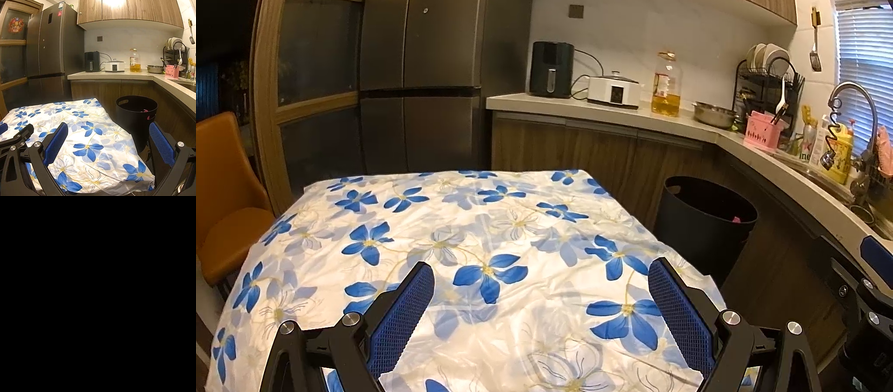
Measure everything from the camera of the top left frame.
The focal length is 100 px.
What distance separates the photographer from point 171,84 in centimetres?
49.1

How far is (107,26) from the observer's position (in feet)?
4.057

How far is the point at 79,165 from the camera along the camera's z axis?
10.01 inches

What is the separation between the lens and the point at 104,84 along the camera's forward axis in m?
1.074

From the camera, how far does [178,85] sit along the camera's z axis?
1.544 ft

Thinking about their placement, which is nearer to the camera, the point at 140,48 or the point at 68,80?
the point at 68,80

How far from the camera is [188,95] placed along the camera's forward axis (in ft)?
0.937

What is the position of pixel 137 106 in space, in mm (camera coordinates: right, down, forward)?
(242, 57, 584)

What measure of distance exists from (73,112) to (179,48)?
1.322 meters

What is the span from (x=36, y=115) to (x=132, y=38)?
155.5 centimetres

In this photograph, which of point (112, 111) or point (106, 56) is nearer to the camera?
point (112, 111)

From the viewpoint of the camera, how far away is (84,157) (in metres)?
0.282

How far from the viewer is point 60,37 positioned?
0.885m

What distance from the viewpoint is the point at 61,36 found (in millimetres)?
900

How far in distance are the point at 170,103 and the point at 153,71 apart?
2.628 ft

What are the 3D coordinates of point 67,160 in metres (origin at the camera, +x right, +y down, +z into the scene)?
(-0.105, 0.205, 0.268)

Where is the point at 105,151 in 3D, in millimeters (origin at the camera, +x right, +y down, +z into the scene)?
(21, 180, 296)

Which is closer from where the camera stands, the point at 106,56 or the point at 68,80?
the point at 68,80

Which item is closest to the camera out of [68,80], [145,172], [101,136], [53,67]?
[145,172]

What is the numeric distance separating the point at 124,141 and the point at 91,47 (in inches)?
60.39

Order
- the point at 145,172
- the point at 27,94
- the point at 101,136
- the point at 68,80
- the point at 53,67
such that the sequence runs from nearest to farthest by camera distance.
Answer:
1. the point at 145,172
2. the point at 101,136
3. the point at 53,67
4. the point at 68,80
5. the point at 27,94

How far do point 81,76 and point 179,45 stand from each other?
1.312 m

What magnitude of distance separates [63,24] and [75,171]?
127.0 cm
